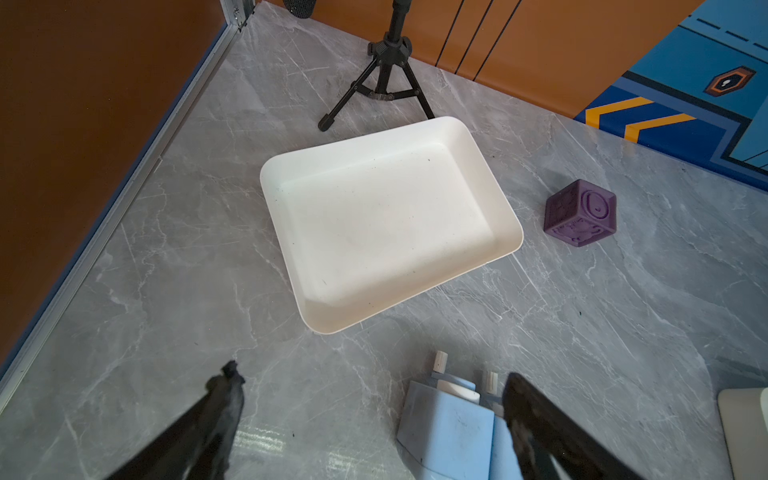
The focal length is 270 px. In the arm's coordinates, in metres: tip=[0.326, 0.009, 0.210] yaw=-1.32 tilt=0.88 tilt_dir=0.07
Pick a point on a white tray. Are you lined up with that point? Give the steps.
White tray: pixel (390, 211)
Going straight down, the gripper lands at: (337, 366)
Error right in the picture ≈ 0.058 m
Error up in the picture ≈ 0.167 m
Picture right, in the arm's axes = (cos(yaw), sin(yaw)) = (cos(-1.32), sin(-1.32)) = (0.248, -0.969)
Picture up, in the arm's axes = (-sin(yaw), cos(yaw)) = (0.969, 0.248)
Move = error right × picture right + error up × picture up = 0.058 × (0.248, -0.969) + 0.167 × (0.969, 0.248) = (0.176, -0.015) m
Target = tip + move = (0.326, 0.009) + (0.176, -0.015) = (0.502, -0.006) m
Length of the move = √(0.176² + (-0.015)²) = 0.177 m
Lined up (within 0.02 m)? 0.177 ≥ 0.02, so no
